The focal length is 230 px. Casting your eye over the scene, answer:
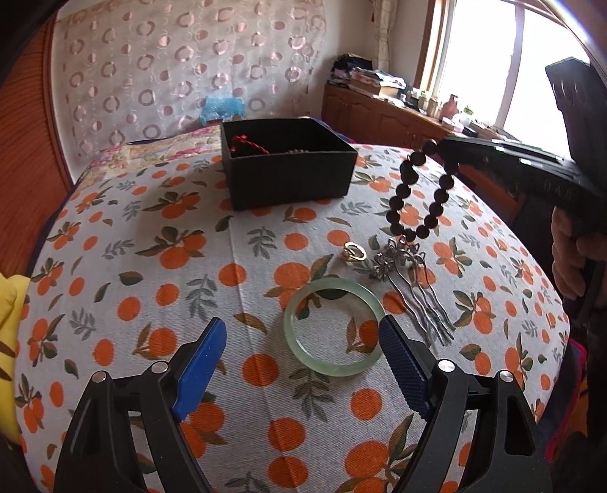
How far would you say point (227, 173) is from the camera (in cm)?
21.8

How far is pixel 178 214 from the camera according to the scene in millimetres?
208

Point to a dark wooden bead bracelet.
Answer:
[419, 193]

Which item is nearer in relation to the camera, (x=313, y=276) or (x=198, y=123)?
(x=313, y=276)

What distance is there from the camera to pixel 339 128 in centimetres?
189.0

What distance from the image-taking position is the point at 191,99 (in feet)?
4.710

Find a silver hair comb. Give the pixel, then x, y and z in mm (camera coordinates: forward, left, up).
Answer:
[413,280], at (187, -96, -20)

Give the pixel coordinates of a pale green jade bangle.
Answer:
(334, 325)

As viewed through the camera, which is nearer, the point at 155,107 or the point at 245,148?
the point at 245,148

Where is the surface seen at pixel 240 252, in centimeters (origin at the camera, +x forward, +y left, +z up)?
(18.5, 5.1, 0.5)

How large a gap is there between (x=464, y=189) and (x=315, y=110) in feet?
6.914

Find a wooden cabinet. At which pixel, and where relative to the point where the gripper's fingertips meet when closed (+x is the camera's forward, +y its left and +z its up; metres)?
[398, 117], offset (1.169, -0.658, 1.000)

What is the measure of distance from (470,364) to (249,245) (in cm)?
20.9

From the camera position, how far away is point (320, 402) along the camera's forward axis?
0.383 ft

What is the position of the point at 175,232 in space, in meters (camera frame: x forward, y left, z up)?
(0.193, 0.118, 0.024)

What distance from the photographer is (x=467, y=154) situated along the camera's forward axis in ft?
0.394

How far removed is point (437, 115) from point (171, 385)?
1904mm

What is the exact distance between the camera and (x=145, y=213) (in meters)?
0.206

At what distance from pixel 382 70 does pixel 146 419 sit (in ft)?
7.812

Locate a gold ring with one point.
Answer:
[353,251]

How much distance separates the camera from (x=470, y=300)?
178 millimetres

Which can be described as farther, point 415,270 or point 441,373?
point 415,270

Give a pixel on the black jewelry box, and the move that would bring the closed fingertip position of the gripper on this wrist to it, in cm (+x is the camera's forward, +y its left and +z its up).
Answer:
(288, 167), offset (7.0, 1.4, 11.7)
